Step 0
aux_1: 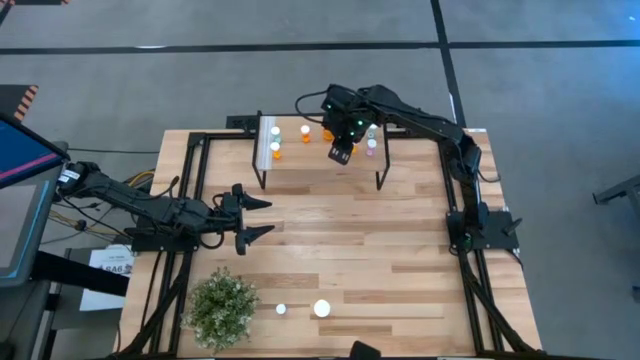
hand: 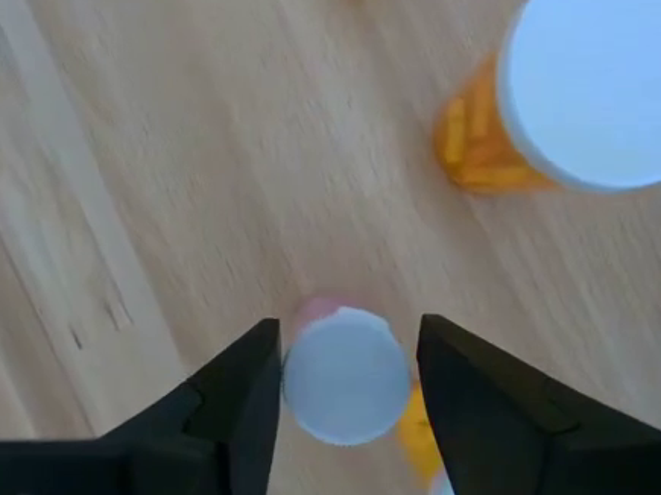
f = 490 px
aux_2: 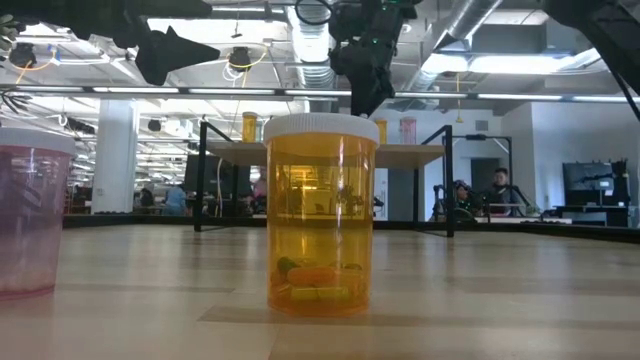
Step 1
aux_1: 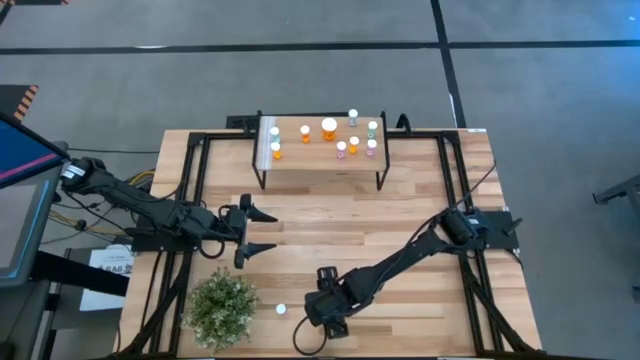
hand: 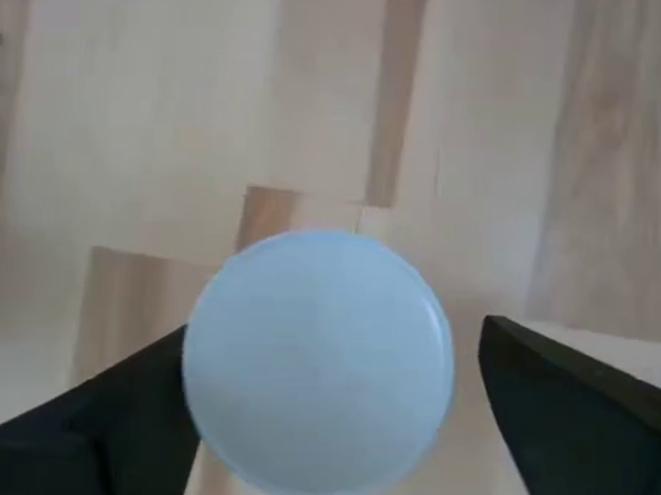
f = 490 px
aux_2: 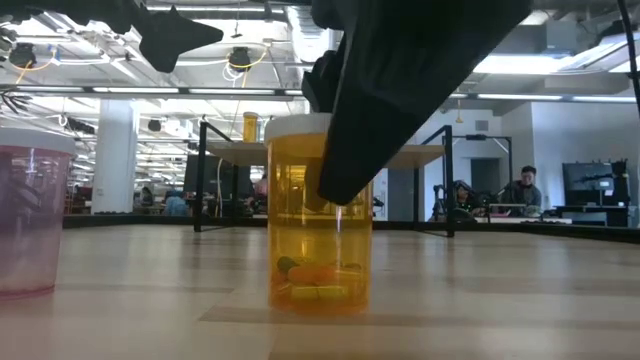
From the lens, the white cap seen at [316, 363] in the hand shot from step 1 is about 3.1 inches away.
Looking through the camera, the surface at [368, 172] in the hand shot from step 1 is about 5.8 inches away.
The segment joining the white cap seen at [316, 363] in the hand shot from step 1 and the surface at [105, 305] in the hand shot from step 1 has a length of 3.7 inches.
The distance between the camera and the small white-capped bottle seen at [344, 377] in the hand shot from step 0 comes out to 3.9 inches.
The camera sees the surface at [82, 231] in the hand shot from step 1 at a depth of 5.7 inches.
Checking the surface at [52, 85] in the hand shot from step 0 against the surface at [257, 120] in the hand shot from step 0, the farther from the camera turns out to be the surface at [52, 85] in the hand shot from step 0.
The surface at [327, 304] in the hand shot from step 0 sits 6.2 inches from the camera.
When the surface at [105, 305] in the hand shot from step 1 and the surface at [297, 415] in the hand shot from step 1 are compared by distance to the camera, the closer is the surface at [297, 415] in the hand shot from step 1.
